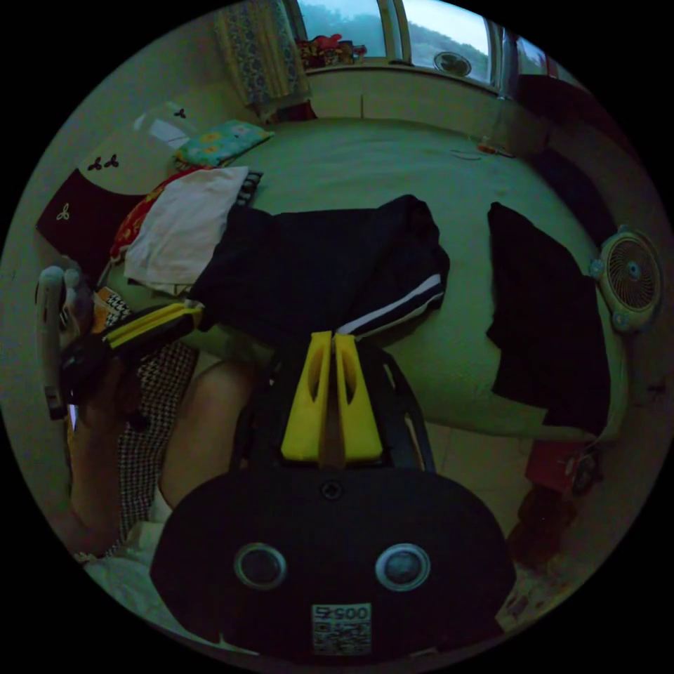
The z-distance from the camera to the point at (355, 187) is 49.1 centimetres.
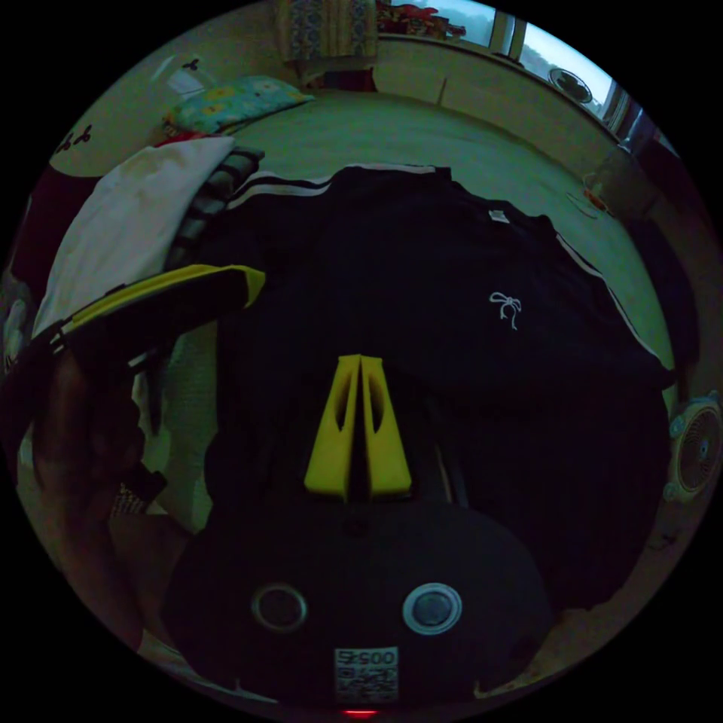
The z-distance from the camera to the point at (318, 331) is 18.8 centimetres.
